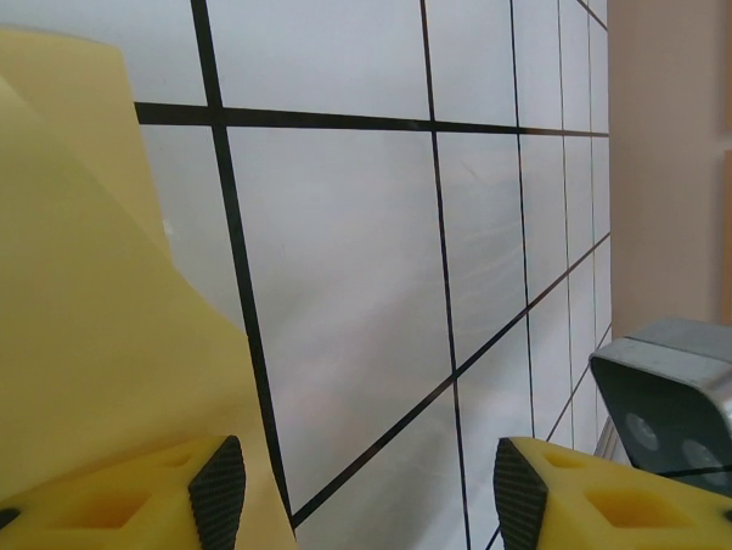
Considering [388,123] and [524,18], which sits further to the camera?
[524,18]

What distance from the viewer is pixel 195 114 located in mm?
97

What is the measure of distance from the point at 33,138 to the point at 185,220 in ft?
0.096

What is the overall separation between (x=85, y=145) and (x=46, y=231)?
16 millimetres

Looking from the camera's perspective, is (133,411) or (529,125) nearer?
(133,411)

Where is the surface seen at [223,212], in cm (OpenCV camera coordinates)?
(-3.1, -1.3, 10.3)

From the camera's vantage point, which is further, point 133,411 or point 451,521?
point 451,521

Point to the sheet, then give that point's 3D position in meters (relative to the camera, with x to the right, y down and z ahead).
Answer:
(84,329), at (-0.046, 0.009, 0.078)

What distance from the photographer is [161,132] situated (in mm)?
91

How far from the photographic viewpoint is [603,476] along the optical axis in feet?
0.238

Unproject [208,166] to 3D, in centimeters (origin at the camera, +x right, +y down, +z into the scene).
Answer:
(-3.3, -2.3, 10.0)

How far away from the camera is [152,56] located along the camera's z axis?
0.294 feet

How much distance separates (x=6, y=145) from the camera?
0.229 feet

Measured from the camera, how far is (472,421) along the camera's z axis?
21.6cm

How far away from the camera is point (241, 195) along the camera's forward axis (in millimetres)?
107

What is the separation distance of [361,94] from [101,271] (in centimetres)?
9.3

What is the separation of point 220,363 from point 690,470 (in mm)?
105

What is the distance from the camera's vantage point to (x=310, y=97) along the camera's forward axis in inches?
4.95
